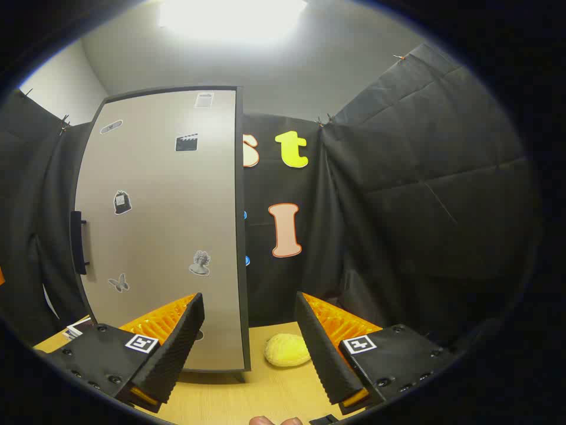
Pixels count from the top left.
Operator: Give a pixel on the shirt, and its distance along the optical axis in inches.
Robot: Can't see any shirt.
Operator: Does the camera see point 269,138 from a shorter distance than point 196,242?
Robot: No.
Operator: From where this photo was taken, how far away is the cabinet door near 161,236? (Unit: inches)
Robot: 11
